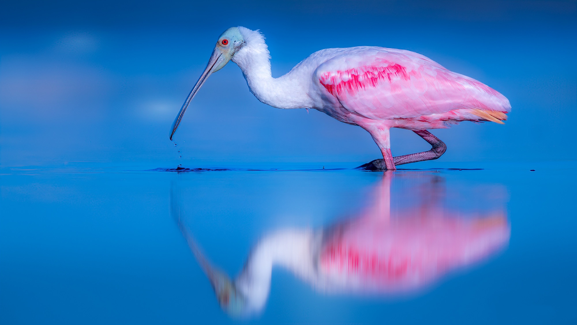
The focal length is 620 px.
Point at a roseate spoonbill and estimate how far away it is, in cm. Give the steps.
Position in the image: (361, 91)
Endpoints: (209, 63), (505, 117)
Size in the image = sqrt((505 - 209)**2 + (117 - 63)**2) = 301 px
Real size ~ 52.0 cm
Distance from the camera = focal length * real size / size in the image = 620 * 52.0 / 301 = 107.1 cm
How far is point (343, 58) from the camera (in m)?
1.045
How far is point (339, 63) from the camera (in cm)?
103.6
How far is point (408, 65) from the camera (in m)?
1.063
